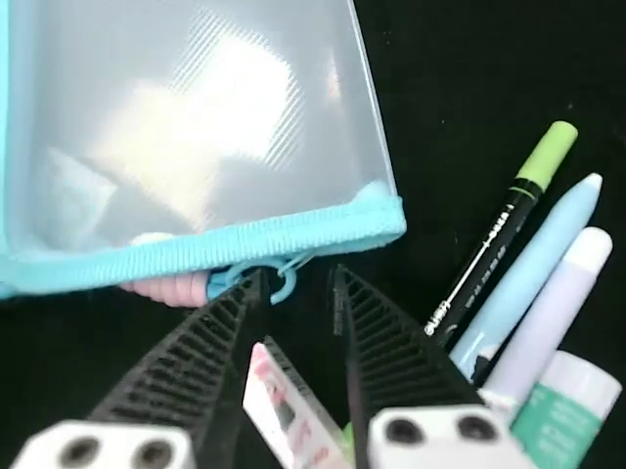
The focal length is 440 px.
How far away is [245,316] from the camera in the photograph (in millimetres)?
113

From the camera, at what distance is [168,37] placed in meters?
0.18

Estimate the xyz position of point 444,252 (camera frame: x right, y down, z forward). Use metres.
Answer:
(0.048, 0.009, 0.155)

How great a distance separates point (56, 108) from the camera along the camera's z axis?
17.3 centimetres

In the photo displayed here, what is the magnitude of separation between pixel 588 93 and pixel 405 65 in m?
0.07

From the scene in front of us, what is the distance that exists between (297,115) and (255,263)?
0.06m

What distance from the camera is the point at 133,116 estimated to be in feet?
0.56

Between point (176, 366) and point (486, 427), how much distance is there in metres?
0.06

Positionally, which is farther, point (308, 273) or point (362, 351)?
point (308, 273)

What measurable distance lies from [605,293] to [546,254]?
0.090 ft

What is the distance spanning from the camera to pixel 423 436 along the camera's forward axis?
7.6cm

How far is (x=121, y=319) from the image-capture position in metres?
0.16

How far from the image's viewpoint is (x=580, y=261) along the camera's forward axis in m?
0.14

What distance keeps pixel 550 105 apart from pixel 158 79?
0.483 feet

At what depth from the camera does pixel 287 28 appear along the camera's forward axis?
0.571 feet

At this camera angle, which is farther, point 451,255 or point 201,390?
point 451,255

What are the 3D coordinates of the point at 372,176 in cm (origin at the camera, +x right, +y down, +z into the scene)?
(2.3, -1.9, 15.8)

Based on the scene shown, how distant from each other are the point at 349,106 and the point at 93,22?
110mm

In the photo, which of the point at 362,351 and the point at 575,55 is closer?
the point at 362,351

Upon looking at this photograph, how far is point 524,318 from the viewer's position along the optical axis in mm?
143

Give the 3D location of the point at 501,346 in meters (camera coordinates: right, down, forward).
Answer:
(0.062, 0.038, 0.143)
